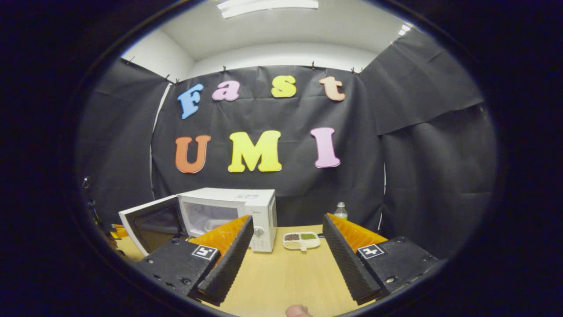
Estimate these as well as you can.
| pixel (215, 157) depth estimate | 86 centimetres |
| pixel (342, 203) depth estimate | 50 centimetres |
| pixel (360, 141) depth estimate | 84 centimetres |
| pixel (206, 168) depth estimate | 84 centimetres |
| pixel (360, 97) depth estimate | 87 centimetres |
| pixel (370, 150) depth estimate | 82 centimetres |
